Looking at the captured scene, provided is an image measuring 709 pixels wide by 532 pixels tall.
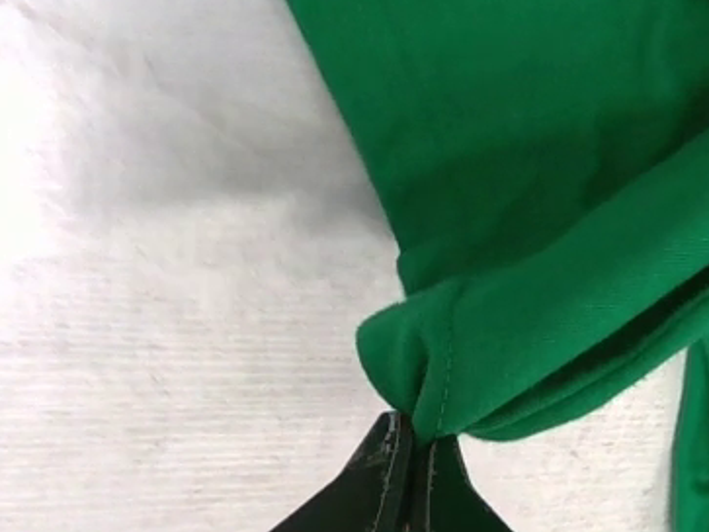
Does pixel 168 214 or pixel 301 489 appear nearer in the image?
pixel 168 214

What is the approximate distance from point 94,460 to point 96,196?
0.083m

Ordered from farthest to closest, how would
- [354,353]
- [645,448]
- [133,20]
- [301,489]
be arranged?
[645,448], [301,489], [354,353], [133,20]

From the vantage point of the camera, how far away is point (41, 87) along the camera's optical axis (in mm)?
180

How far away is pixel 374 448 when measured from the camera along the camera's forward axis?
4.84 inches

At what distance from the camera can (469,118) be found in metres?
0.202

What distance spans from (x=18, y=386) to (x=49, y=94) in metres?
0.080

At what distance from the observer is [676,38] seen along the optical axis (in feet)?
0.669

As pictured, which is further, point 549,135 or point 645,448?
point 645,448

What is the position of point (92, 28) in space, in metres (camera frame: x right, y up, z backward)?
(-0.055, 0.050, -0.177)

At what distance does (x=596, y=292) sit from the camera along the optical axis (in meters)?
0.177

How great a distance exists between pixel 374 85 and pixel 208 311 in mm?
75

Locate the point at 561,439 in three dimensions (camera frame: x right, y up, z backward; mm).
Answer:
(74, -61, -264)

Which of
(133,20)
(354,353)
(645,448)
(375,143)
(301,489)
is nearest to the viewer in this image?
(133,20)

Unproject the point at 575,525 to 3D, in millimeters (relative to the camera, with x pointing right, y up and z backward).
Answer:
(87, -102, -288)

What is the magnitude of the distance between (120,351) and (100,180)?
4.8cm

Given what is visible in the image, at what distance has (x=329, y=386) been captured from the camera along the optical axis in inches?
9.17

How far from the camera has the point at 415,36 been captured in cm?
18.9

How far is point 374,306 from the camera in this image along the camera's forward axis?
0.223 m

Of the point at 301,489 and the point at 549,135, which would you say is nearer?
the point at 549,135

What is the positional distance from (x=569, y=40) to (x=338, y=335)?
102 millimetres

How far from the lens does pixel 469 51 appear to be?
0.194 metres

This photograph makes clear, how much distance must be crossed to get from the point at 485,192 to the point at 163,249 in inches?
3.39
